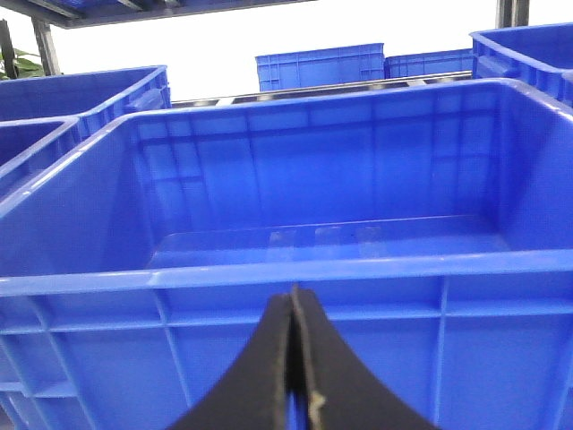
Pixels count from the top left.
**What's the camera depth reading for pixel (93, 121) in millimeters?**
About 530 mm.

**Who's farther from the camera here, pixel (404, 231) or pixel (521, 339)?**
Pixel (404, 231) is more distant.

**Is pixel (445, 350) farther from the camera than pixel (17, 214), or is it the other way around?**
pixel (17, 214)

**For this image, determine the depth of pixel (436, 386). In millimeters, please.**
Estimated at 229 mm.

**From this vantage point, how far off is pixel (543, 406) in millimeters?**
Pixel (543, 406) sits about 234 mm away.

